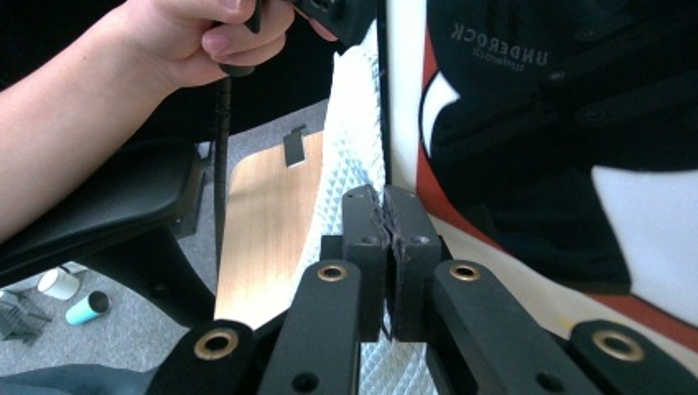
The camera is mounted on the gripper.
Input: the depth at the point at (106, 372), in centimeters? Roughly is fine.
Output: 30 cm.
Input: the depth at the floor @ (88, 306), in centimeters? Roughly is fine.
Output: 116 cm.
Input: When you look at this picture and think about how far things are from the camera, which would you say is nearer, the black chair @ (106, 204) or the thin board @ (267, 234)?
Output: The black chair.
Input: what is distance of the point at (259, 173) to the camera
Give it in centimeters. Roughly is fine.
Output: 37 cm.
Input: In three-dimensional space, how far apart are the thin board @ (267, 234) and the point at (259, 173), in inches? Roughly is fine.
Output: 3 in.
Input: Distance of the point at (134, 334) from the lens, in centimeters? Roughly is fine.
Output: 111 cm.
